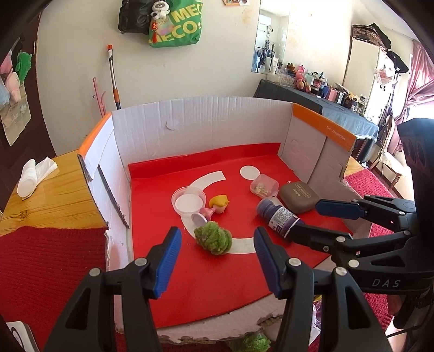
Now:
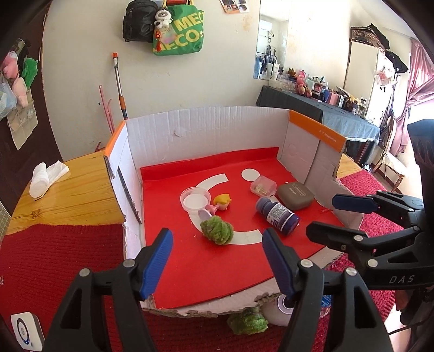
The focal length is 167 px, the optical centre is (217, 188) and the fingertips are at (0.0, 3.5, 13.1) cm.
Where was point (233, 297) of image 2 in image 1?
[232, 316]
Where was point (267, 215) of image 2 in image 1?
[270, 220]
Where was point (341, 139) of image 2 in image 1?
[351, 137]
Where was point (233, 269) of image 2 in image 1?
[231, 283]
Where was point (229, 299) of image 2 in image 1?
[228, 318]
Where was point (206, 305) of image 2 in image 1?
[202, 324]
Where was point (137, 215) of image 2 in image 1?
[123, 219]
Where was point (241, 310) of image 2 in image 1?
[242, 335]
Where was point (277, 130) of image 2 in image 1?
[279, 124]
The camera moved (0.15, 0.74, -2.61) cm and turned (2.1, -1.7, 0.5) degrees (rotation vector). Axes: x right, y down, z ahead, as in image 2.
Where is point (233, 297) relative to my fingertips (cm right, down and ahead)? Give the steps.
In image 1: (232, 316)
Lens distortion: too large to triangulate
Estimated depth ≈ 12.4 cm
Right of the camera ≈ 1.4 cm
Down from the camera ≈ 9.8 cm
From the fingertips = (right, down, depth) - fingertips = (1.4, 9.8, 12.4) - (0.0, 3.5, 13.1) = (1.4, 6.3, -0.7) cm
If I closed now, would that point be between the fingertips? no
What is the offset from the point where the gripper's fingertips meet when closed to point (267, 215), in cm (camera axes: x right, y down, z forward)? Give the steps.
In image 1: (270, 220)
Lens distortion: small
With the camera's turn undone = (270, 220) rotated by (-2.1, 1.7, -0.5) degrees = (276, 226)
Parallax in y = 226 - 215 = 11 px
Pixels from centre = 226 - 188 = 38 px
Depth = (focal length · move down - pixels from centre · move ahead) / parallax = (167 · 0.74 - 38 · (-2.61)) / 11 = (123.58 - (-99.18)) / 11 = 222.76 / 11 = 20.3 cm
Right of the camera ≈ 6.4 cm
Down from the camera ≈ 3.5 cm
From the fingertips = (right, down, depth) - fingertips = (6.4, 3.5, 20.3) - (0.0, 3.5, 13.1) = (6.4, 0.0, 7.2) cm
If I closed now, would that point be between the fingertips? no
